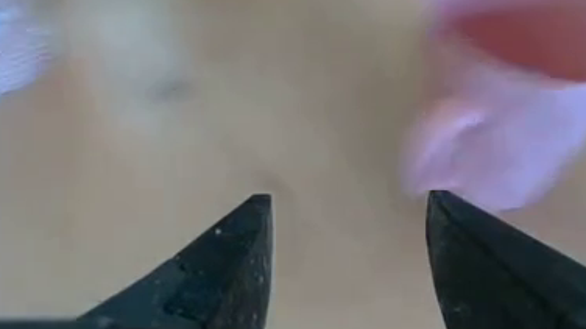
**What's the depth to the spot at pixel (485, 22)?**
Its depth is about 23.4 centimetres.

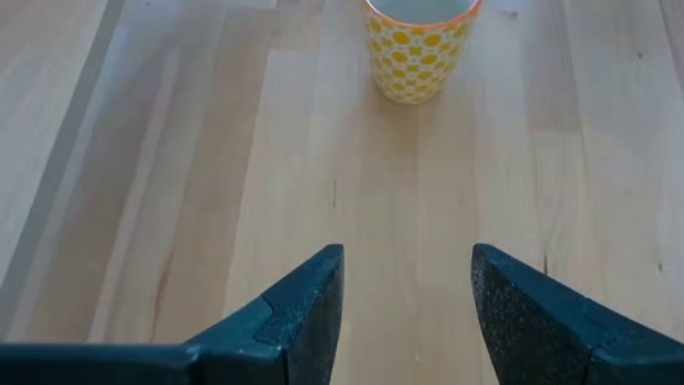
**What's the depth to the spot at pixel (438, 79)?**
Its depth is about 33.0 centimetres.

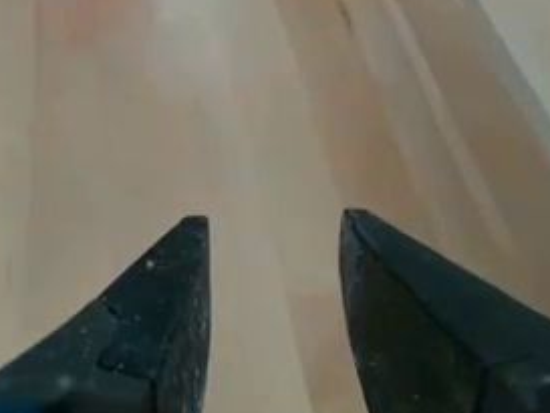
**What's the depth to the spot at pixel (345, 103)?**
Its depth is about 45.5 centimetres.

